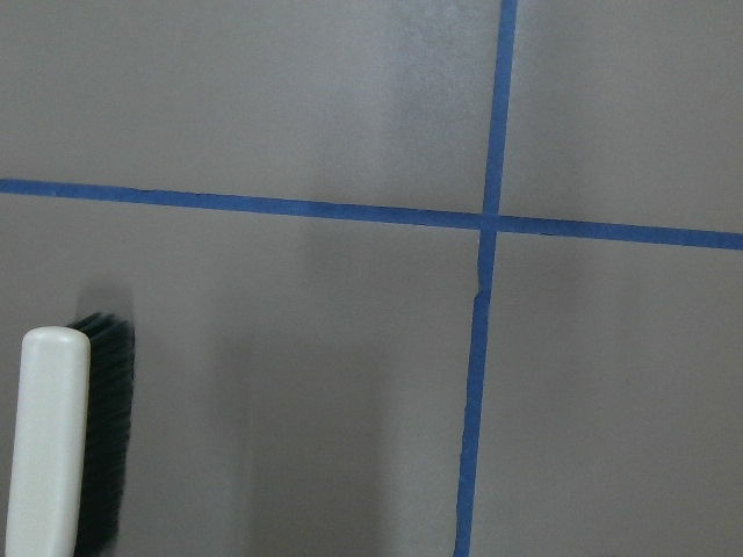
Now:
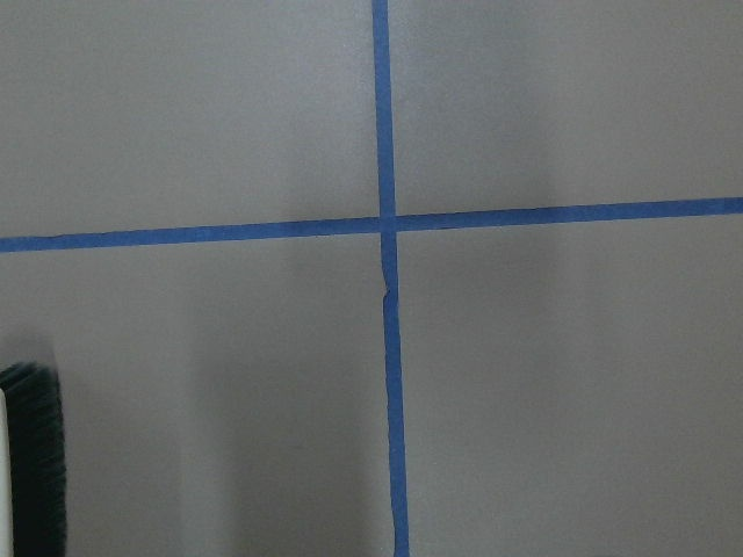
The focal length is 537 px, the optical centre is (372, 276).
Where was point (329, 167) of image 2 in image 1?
[436, 157]
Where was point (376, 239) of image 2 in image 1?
[476, 236]
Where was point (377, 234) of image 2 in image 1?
[477, 232]
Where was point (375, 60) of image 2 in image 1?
[498, 54]
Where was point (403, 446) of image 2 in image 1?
[476, 448]
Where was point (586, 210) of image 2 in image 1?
[696, 235]
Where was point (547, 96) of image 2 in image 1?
[671, 114]
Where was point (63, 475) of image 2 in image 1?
[128, 430]
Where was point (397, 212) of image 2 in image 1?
[500, 212]
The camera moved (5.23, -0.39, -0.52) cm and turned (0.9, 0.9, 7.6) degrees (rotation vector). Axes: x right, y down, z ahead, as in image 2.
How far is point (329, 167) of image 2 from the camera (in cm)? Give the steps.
In image 1: (436, 157)
Lens distortion: small
With the camera's turn undone = (436, 157) rotated by (-0.9, -0.9, -7.6) degrees = (412, 159)
Shift in x = 412 - 329 = 83 px
Pixels from centre = 412 - 372 = 40 px
Depth = (focal length · move right - pixels from centre · move ahead) / shift = (537 · 5.23 - 40 · (-0.52)) / 83 = (2808.51 - (-20.8)) / 83 = 2829.31 / 83 = 34.1 cm
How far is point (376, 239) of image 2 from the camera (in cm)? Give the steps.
In image 1: (476, 236)
Lens distortion: small
With the camera's turn undone = (476, 236) rotated by (-0.9, -0.9, -7.6) degrees = (462, 232)
Shift in x = 462 - 376 = 86 px
Pixels from centre = 462 - 372 = 90 px
Depth = (focal length · move right - pixels from centre · move ahead) / shift = (537 · 5.23 - 90 · (-0.52)) / 86 = (2808.51 - (-46.8)) / 86 = 2855.31 / 86 = 33.2 cm
